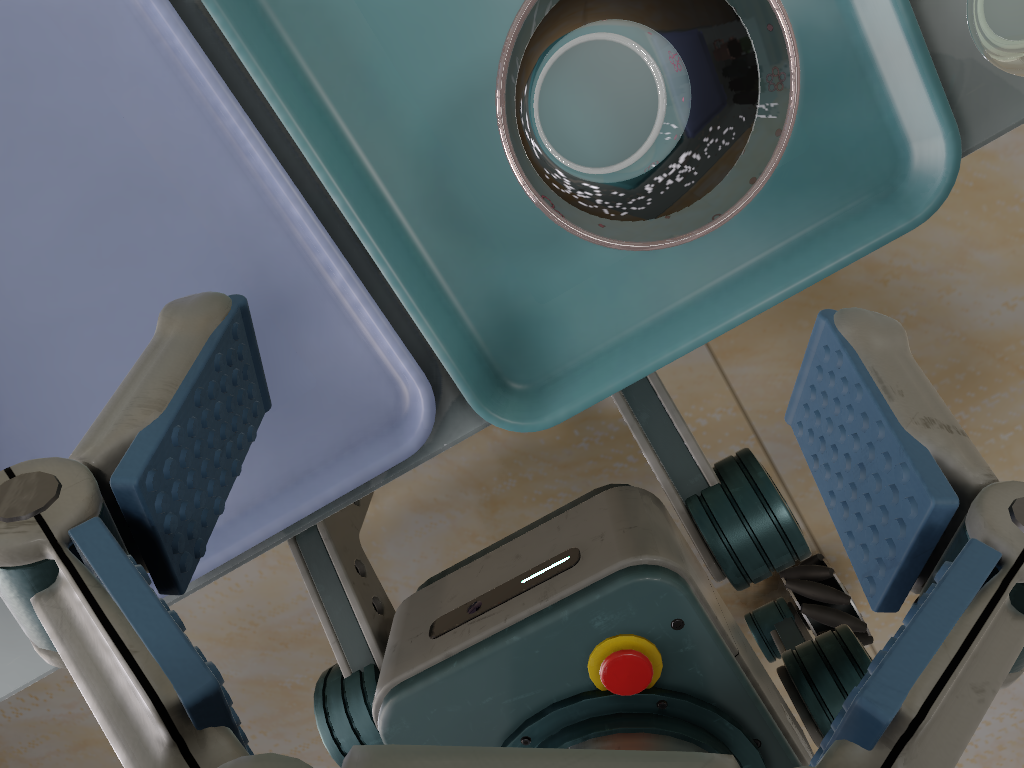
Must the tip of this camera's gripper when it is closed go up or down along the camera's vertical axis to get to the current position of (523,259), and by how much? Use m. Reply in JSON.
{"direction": "up", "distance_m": 0.052}

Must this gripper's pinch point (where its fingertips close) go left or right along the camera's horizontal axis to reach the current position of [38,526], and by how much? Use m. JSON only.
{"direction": "left", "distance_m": 0.058}

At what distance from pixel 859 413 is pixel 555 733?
441 mm

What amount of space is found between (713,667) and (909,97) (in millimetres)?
348

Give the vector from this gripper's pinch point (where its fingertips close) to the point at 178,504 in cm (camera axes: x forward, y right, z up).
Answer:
(-3.0, -5.0, -2.2)

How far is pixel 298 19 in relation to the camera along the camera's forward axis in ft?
1.027

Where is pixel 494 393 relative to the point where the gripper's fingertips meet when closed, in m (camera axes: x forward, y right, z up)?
(0.223, -0.012, -0.010)

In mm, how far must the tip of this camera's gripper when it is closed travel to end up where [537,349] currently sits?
224

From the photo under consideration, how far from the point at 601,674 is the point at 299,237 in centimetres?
32.1

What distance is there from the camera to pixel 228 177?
13.15 inches

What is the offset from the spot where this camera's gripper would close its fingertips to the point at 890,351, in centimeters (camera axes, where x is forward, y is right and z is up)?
(-1.8, 5.5, 0.0)

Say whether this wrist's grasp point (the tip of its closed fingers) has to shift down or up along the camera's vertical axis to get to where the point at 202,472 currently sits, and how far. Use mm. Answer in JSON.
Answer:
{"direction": "down", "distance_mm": 18}

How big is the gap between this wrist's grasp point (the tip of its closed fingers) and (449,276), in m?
0.219

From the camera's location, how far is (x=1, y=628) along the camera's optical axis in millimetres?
417

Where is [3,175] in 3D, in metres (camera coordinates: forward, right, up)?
(0.334, -0.224, 0.092)

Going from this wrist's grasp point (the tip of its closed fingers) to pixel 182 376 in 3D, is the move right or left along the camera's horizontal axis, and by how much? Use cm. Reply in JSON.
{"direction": "left", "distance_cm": 5.1}

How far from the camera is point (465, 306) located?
13.89 inches

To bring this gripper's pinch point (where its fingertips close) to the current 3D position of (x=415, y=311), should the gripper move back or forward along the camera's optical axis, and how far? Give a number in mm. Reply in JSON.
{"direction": "forward", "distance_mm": 202}

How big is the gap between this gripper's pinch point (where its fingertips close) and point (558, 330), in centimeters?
22.2

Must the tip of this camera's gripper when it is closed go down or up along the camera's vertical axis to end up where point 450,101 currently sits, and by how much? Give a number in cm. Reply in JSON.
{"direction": "up", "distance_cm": 11.5}
